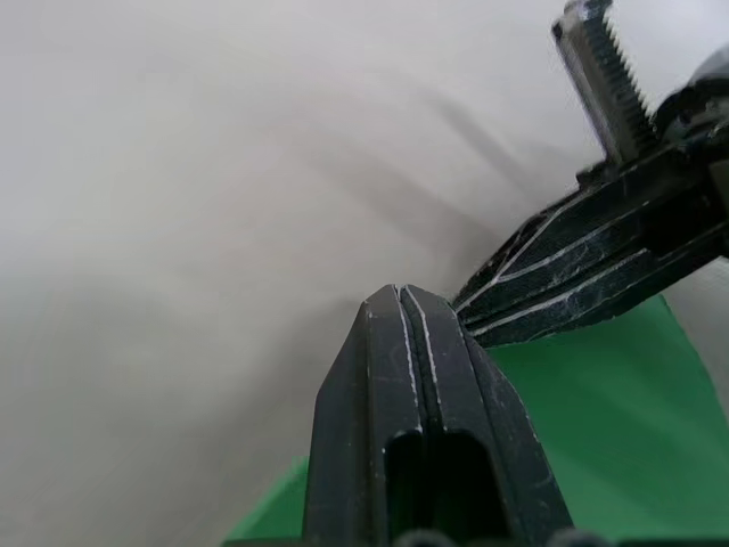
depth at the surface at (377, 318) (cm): 8
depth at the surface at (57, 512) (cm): 8
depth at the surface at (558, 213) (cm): 11
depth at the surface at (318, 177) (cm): 14
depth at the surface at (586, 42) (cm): 13
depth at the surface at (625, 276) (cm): 11
